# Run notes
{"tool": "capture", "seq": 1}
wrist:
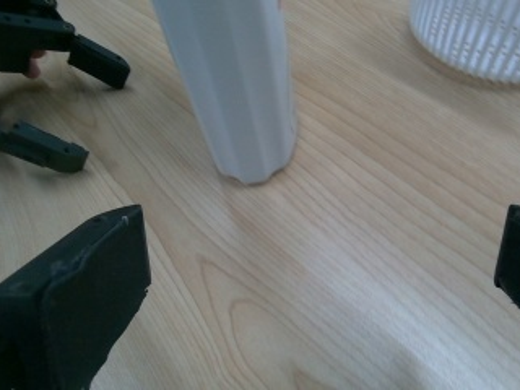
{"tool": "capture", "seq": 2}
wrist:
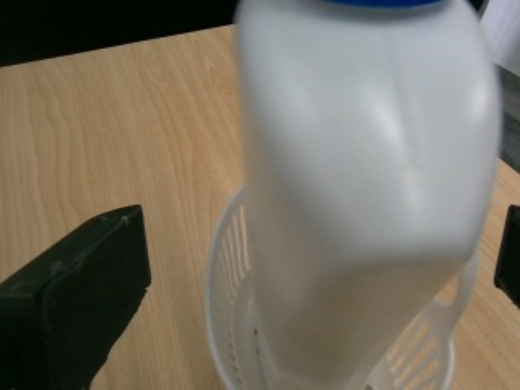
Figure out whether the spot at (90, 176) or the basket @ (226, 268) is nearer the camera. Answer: The basket @ (226, 268).
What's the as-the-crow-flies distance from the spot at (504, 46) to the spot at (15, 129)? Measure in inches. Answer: 63.3 in.
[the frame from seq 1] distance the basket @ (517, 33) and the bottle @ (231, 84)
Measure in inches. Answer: 6.7 in.
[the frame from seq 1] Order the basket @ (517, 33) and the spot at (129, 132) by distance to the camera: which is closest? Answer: The basket @ (517, 33).
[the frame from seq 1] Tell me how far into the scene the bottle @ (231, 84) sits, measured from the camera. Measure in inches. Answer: 6.1 in.
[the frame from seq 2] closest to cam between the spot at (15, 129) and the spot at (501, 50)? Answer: The spot at (15, 129).
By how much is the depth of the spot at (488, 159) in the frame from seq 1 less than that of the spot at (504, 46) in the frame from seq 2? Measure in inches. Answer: 43.8 in.
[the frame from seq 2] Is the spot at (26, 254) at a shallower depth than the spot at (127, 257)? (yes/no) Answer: No.
